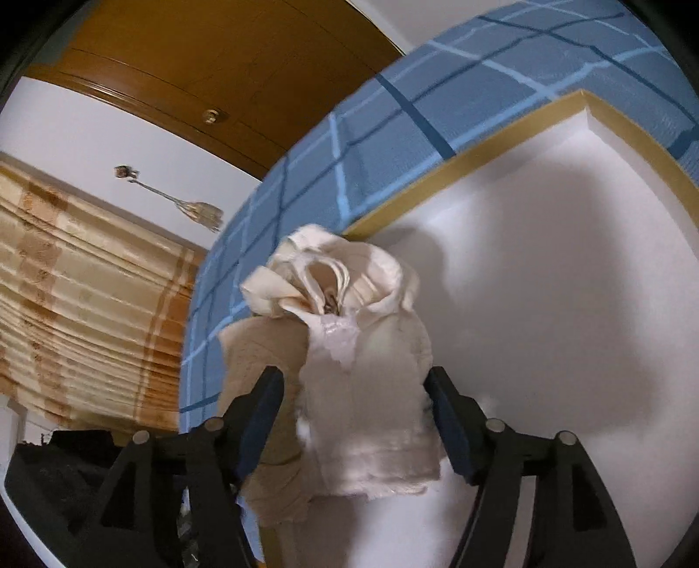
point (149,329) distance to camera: 1155 mm.
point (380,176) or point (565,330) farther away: Point (380,176).
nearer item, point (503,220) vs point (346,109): Point (503,220).
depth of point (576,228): 98 mm.
